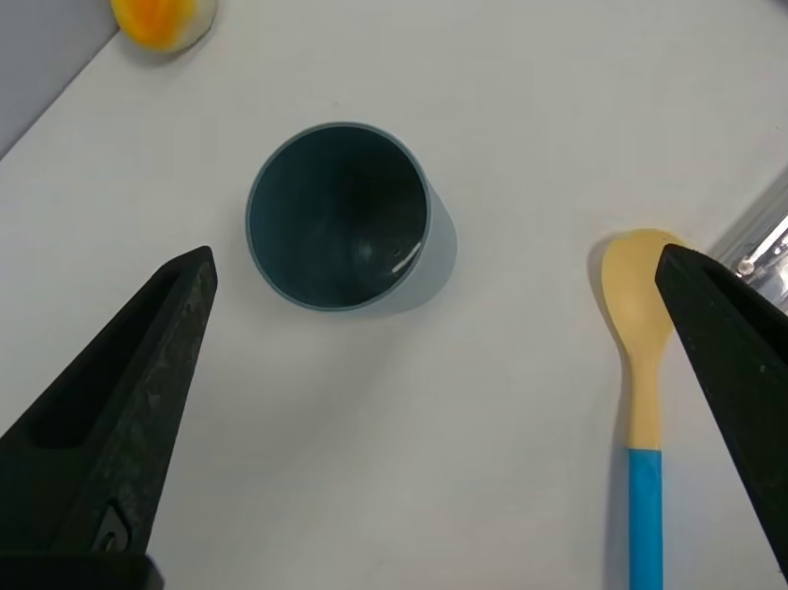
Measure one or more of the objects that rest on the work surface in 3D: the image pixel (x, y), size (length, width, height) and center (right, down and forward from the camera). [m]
1. dark green cup: [341, 216]; [0.068, 0.063, 0.103]; [-0.013, -0.029, 0.279] m

